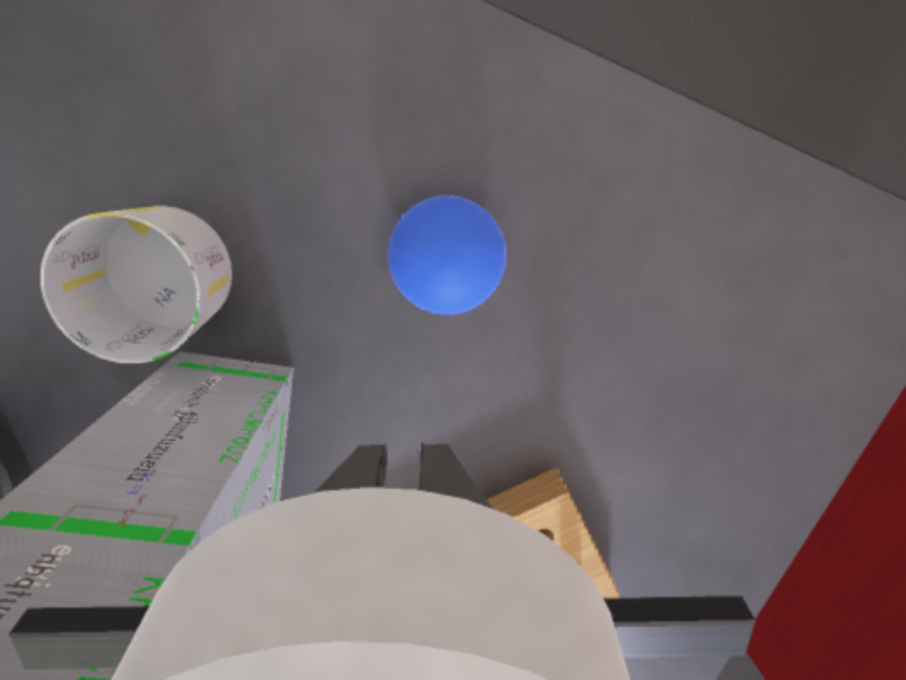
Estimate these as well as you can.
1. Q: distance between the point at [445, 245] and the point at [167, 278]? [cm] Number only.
15.3
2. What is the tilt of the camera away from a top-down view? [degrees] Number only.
17
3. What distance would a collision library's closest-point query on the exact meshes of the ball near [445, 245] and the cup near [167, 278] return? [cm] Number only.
8.3
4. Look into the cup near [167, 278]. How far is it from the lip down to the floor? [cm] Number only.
5.0
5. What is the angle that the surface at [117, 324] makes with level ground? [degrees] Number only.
88
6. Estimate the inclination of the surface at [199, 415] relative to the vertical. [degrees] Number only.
0
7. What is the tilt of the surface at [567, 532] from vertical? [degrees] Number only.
90
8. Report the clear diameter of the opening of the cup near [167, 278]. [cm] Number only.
6.4
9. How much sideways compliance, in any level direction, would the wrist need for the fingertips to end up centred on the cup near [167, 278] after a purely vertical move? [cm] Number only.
12.7
